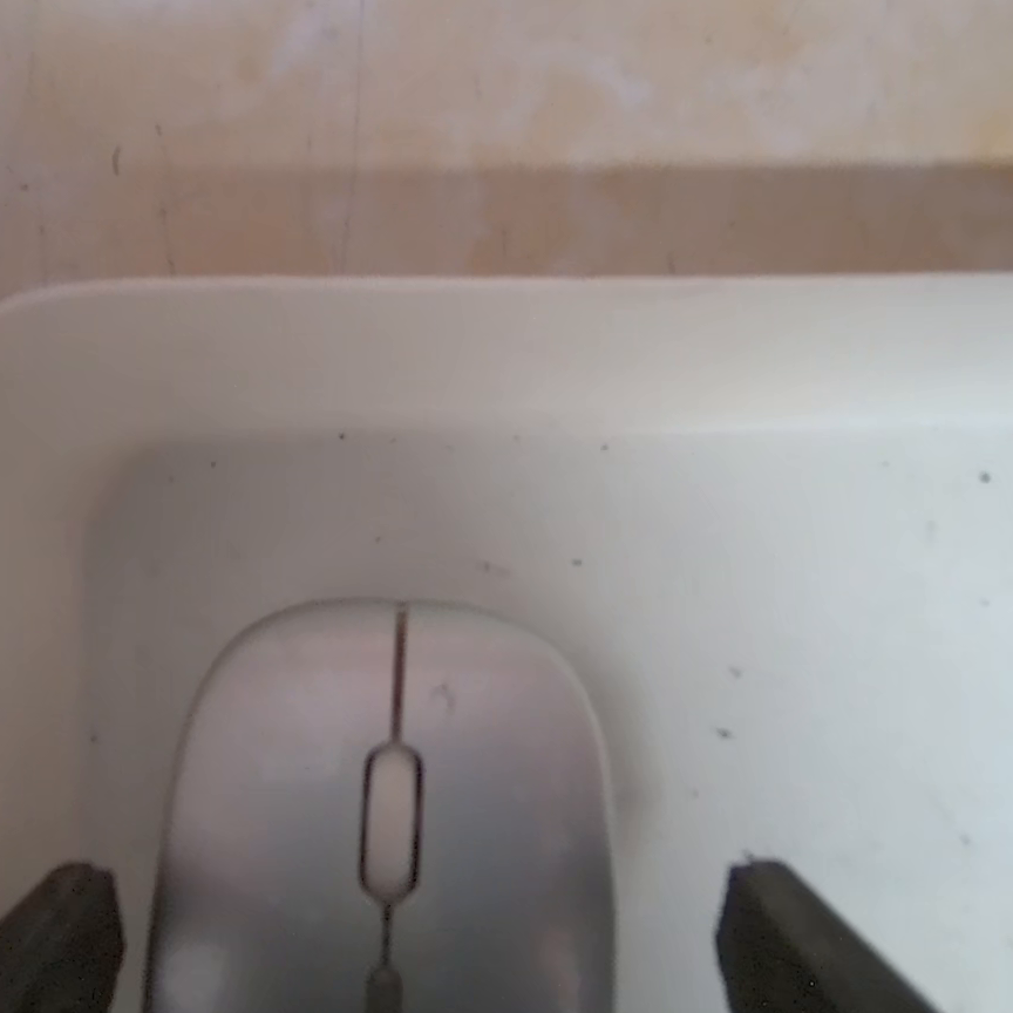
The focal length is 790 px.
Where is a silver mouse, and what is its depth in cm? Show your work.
Pixel: (372, 699)
Opposite edges: (154, 888), (610, 891)
Size in the image = sqrt((610 - 154)**2 + (891 - 888)**2) = 456 px
Physical size ~ 5.3 cm
Distance = focal length * physical size / size in the image = 790 * 5.3 / 456 = 9.2 cm
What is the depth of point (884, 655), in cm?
11.8
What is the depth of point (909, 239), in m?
0.127
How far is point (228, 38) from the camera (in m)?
0.125
